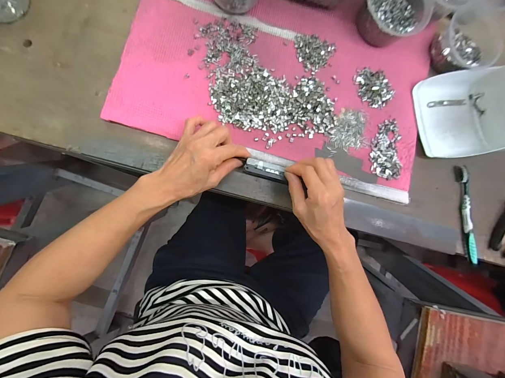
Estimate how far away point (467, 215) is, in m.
0.42
